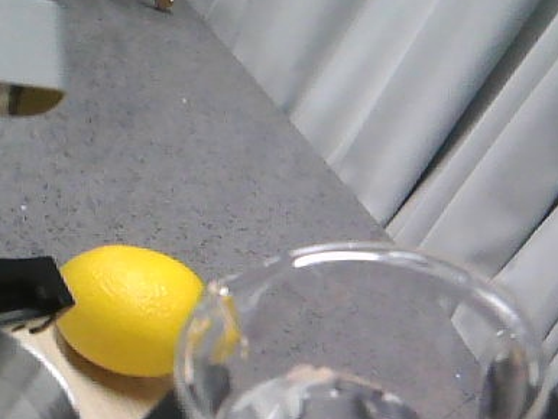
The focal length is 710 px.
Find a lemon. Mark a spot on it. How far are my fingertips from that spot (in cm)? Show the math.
Where the fingertips would meet: pixel (368, 415), depth ≈ 11.7 cm
Lemon: pixel (135, 295), depth ≈ 35.2 cm
Forward = object depth − fingertip depth = 35.2 − 11.7 = 23.5 cm
Right of the fingertips ≈ -11.4 cm
Down from the fingertips ≈ 0.4 cm
Straight-line distance = √(forward² + right² + down²) = √(23.5² + (-11.4)² + 0.4²) = 26.1 cm
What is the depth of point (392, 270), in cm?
11.0
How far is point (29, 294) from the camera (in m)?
0.22
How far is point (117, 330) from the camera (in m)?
0.35
